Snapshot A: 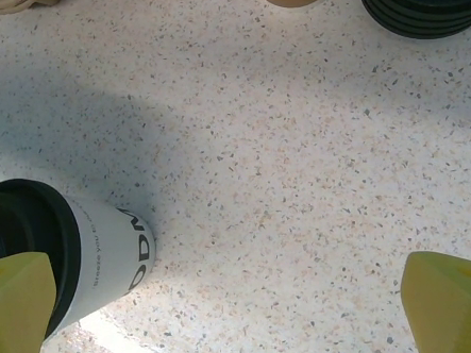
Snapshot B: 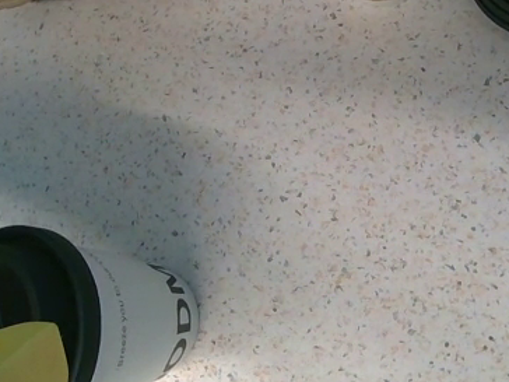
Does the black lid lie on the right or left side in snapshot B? left
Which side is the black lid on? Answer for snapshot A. left
